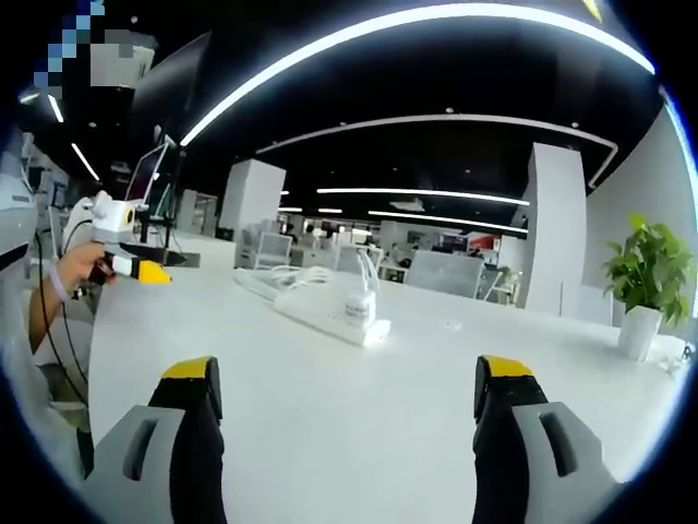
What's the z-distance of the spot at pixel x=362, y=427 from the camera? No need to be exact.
6 inches.
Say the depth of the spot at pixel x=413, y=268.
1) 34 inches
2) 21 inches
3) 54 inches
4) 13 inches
3
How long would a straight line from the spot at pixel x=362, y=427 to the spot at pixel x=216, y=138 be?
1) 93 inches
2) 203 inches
2
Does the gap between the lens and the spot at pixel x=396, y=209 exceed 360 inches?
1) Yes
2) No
2
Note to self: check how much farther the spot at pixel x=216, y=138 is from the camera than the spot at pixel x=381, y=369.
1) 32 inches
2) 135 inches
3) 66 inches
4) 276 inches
2
